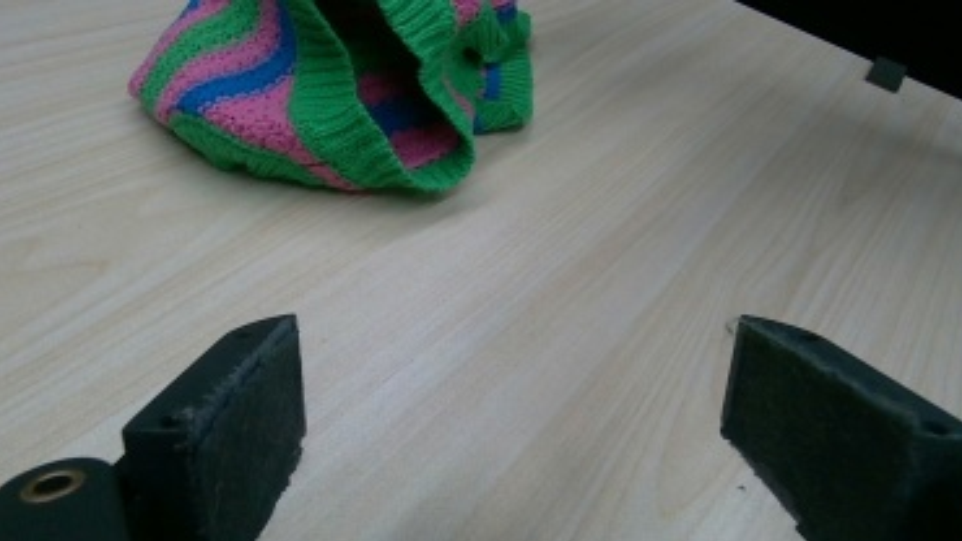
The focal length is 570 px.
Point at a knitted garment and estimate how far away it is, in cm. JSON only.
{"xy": [336, 94], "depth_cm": 18.7}
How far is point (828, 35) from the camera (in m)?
0.428
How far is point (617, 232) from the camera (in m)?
0.219
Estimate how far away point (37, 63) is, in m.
0.227
